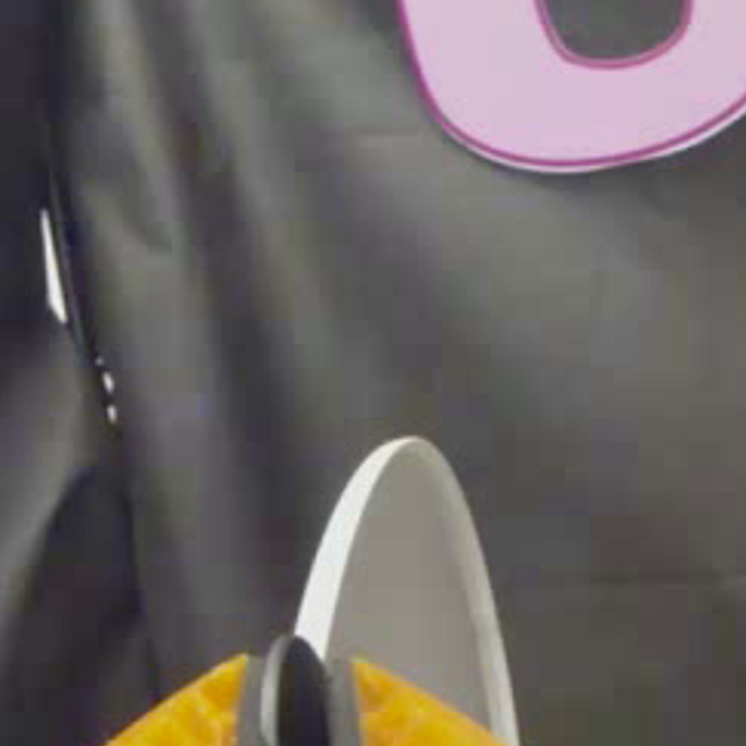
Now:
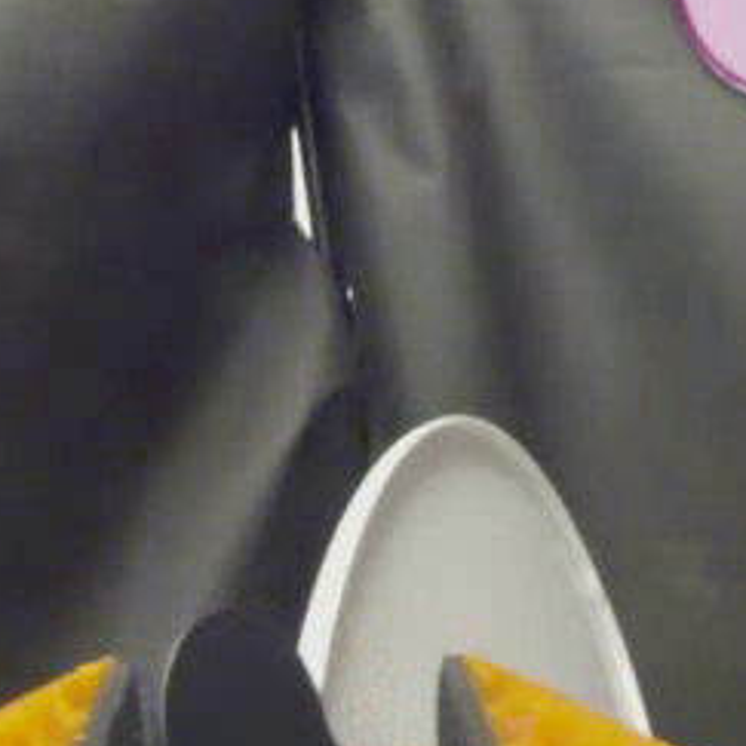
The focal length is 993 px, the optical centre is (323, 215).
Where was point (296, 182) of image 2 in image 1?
[48, 266]
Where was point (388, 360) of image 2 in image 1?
[137, 438]
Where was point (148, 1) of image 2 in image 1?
out of view
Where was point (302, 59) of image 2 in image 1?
[47, 146]
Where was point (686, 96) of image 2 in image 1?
[425, 161]
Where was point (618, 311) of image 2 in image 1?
[364, 378]
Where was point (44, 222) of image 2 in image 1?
out of view
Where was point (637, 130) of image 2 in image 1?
[371, 199]
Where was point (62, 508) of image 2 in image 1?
out of view
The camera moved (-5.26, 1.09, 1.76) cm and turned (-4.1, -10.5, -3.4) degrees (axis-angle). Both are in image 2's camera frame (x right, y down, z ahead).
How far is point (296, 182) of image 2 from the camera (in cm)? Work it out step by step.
Same point in image 1: (48, 266)
Lens distortion: too large to triangulate
Estimated depth ~ 64.4 cm
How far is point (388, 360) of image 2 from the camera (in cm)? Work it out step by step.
Same point in image 1: (137, 438)
Lens distortion: too large to triangulate
Estimated depth ~ 61.3 cm
